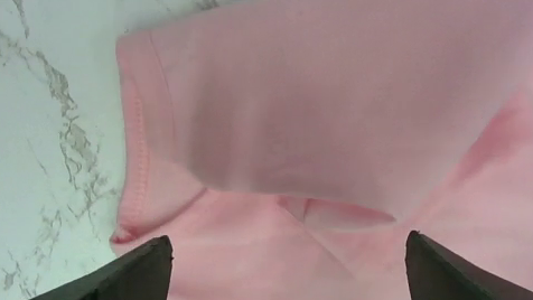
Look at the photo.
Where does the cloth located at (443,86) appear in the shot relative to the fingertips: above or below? Above
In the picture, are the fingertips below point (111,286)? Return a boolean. False
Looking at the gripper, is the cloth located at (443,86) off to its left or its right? right
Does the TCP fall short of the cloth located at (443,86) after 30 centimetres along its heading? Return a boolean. False
